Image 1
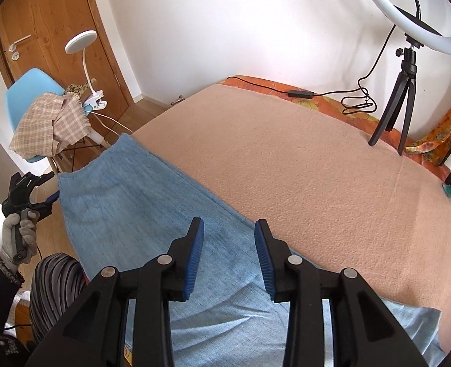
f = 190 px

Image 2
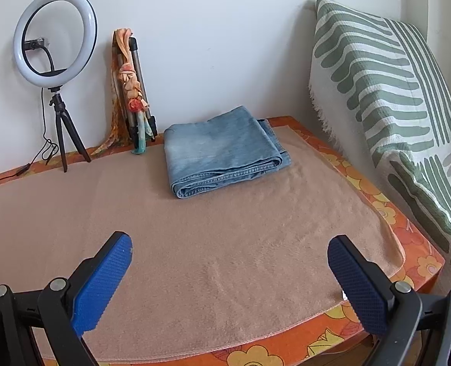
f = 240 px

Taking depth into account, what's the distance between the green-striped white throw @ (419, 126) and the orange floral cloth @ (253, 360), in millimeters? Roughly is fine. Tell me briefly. Roughly 724 mm.
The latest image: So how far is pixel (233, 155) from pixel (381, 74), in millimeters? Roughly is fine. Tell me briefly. Best guess: 457 mm.
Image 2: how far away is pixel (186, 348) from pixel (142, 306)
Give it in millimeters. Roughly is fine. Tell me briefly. approx 84 mm
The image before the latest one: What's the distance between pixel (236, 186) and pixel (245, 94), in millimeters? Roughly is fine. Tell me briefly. approx 305 mm
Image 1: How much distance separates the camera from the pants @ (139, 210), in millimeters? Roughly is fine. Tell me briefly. 272 mm from the camera.
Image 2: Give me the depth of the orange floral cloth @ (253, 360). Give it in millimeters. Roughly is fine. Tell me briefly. 217 mm or so.
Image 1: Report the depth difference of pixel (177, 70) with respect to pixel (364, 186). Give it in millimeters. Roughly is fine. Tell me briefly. 608 mm more distance.
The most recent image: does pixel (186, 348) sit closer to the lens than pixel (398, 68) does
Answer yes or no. Yes.
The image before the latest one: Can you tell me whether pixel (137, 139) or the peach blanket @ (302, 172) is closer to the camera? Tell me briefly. The peach blanket @ (302, 172), by the look of it.
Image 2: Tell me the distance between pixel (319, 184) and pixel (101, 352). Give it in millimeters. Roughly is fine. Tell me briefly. Around 483 mm, point to point.
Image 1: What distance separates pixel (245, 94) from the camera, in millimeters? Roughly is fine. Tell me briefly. 462 mm from the camera.
